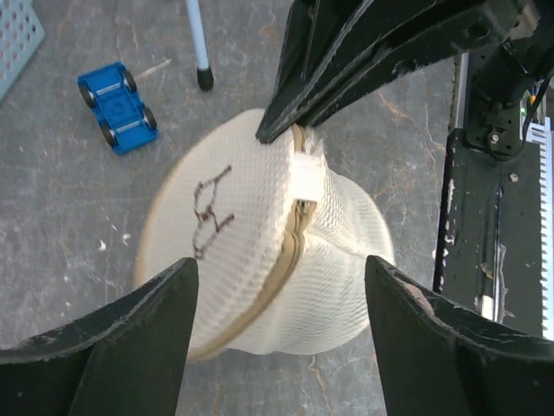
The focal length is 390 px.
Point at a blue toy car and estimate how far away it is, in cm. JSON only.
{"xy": [126, 121], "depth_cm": 43.6}
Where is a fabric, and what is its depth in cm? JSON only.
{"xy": [277, 224], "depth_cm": 17.5}
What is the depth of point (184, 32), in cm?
51.9
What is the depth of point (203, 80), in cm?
47.3
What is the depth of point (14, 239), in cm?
39.9
